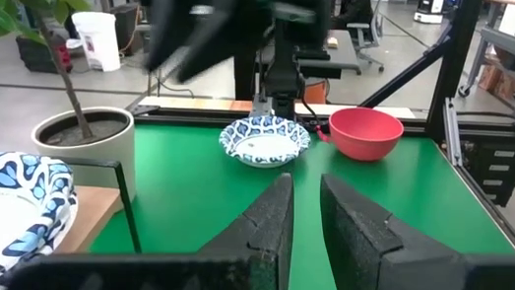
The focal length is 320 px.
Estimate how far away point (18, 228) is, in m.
0.256
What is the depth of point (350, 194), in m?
0.087
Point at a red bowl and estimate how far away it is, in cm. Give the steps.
Pixel: (370, 126)
Opposite edges: (331, 134), (401, 134)
Size in pixels = 401 − 331 = 70 px
True size ≈ 14.8 cm
Depth = focal length × true size / size in pixels = 320 × 14.8 / 70 = 67.7 cm
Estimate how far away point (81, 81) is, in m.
3.412
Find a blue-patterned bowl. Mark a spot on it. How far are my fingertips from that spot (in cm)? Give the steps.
Where the fingertips would meet: at (308, 187), depth ≈ 11.0 cm
Blue-patterned bowl: at (266, 141), depth ≈ 71.5 cm
Forward = object depth − fingertip depth = 71.5 − 11.0 = 60.5 cm
Right of the fingertips ≈ -3.7 cm
Down from the fingertips ≈ 0.3 cm
Straight-line distance = √(forward² + right² + down²) = √(60.5² + (-3.7)² + 0.3²) = 60.6 cm
